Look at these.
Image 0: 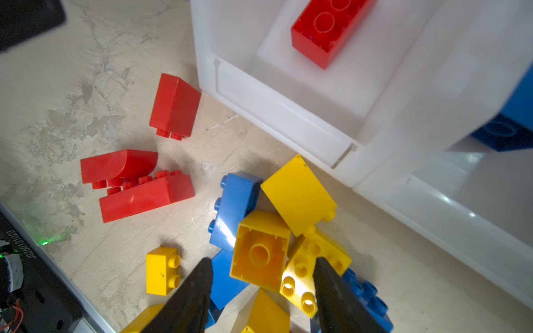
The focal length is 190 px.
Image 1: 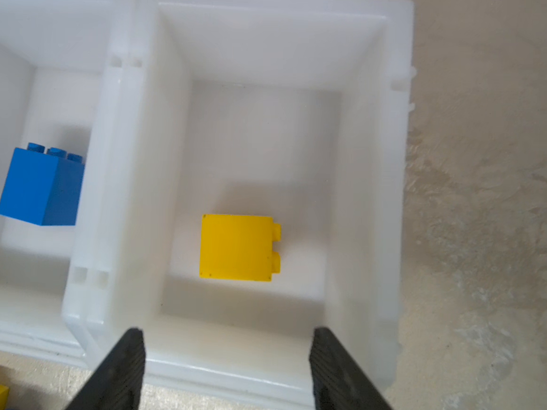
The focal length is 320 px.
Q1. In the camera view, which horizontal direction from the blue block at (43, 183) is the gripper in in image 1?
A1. Right

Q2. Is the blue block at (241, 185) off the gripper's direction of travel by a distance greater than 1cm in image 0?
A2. Yes

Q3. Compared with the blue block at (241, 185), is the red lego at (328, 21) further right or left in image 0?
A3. Right

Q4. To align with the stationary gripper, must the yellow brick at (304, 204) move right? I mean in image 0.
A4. No

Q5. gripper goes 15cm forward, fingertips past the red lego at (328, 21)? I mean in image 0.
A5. Yes

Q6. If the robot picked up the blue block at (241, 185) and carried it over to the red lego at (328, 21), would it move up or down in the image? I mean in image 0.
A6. Up

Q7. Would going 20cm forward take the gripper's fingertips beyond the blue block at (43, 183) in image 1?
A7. Yes

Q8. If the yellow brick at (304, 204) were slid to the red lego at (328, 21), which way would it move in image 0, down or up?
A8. Up

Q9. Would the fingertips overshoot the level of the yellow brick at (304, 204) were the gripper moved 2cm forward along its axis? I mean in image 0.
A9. No

